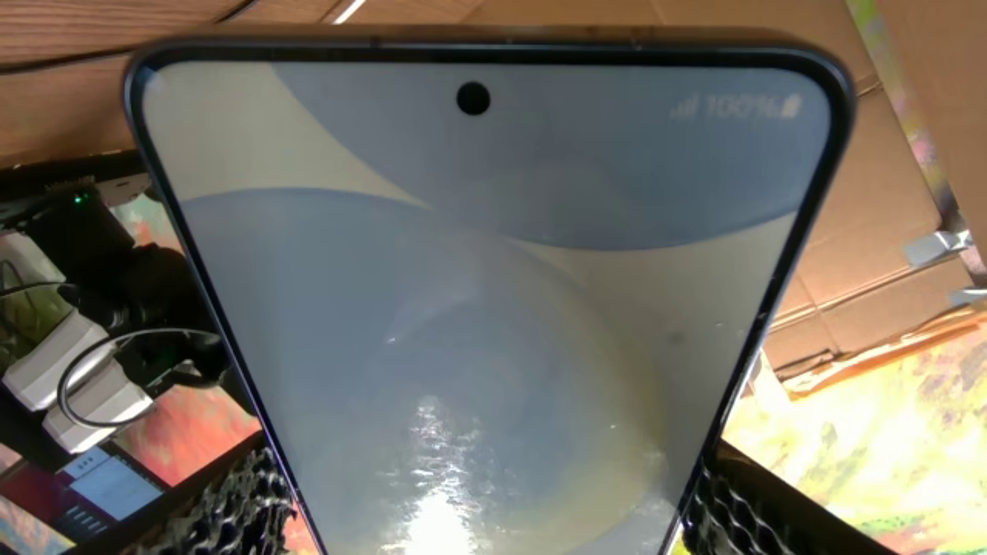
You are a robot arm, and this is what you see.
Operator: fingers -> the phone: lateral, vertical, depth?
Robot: 0.1 cm to the right, 5.3 cm up, 1.5 cm back.
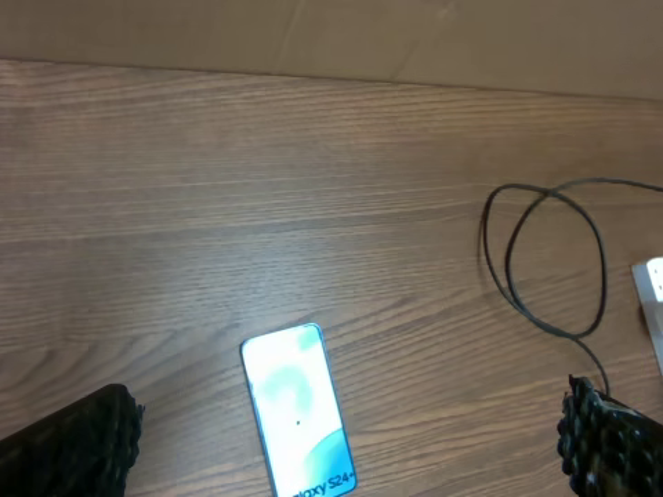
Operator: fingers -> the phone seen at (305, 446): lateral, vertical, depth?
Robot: 4.4 cm to the left, 26.6 cm down, 21.4 cm forward.
